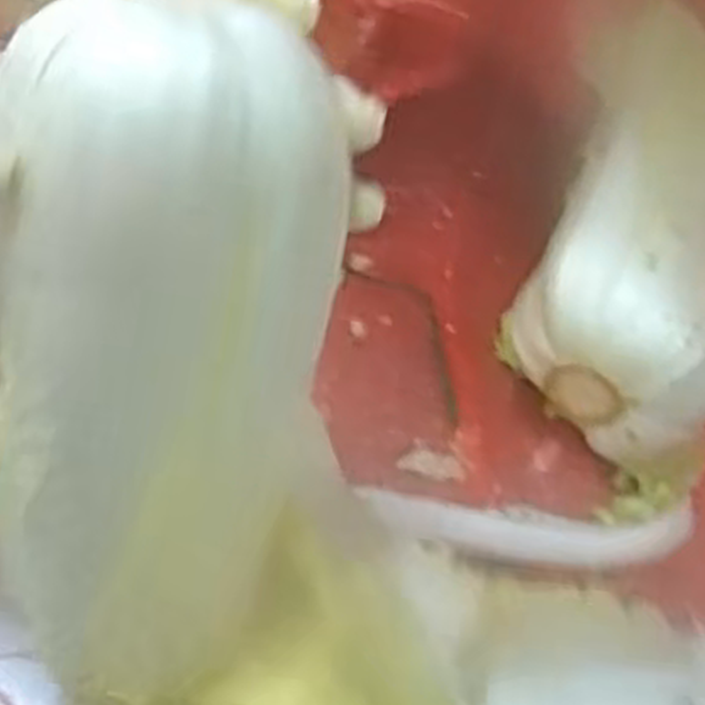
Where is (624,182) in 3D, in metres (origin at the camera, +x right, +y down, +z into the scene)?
(0.118, -0.074, 0.501)

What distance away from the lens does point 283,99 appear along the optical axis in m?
0.28

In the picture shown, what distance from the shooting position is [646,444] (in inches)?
19.11

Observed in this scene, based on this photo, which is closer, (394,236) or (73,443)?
(73,443)

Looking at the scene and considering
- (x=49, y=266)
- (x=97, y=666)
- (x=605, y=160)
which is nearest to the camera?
(x=49, y=266)

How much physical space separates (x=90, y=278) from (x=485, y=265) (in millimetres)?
325

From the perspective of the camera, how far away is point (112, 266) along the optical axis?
281 mm

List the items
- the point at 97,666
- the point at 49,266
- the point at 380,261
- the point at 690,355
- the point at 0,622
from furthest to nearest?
the point at 380,261, the point at 690,355, the point at 0,622, the point at 97,666, the point at 49,266

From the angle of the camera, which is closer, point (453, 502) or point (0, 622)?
point (0, 622)

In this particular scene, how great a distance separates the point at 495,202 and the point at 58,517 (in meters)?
0.34

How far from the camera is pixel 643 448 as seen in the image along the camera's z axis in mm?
486

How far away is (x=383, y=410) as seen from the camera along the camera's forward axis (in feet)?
1.69

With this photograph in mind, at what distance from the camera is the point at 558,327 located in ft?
1.57

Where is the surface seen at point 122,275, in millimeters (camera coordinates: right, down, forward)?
(-57, -19, 281)

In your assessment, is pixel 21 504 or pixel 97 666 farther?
pixel 97 666

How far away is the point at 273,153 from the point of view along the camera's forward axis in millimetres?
277

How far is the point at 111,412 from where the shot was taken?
0.29 meters

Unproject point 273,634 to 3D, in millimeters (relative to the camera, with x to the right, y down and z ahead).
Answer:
(-26, 91, 370)

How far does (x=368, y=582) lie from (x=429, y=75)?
31.3cm

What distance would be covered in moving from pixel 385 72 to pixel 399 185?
0.195 ft

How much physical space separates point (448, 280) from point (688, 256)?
0.14 meters

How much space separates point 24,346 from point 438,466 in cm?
24.7

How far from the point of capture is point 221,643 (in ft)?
1.21
